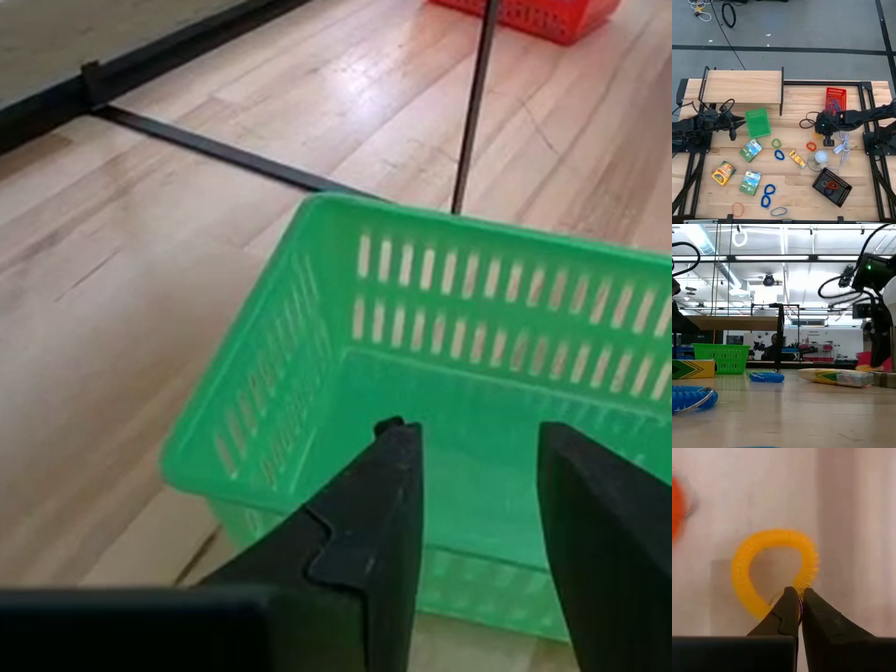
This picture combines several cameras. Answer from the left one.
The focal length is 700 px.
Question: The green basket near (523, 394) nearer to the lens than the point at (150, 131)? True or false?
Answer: true

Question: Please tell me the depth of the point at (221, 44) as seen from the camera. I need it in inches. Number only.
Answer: 18.2

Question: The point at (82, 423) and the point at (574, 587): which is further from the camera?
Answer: point at (82, 423)

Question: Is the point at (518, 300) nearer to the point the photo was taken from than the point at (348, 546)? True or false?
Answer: false

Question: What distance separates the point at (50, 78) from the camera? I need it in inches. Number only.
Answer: 4.0

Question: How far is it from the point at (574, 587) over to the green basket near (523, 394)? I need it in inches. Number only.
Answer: 6.4

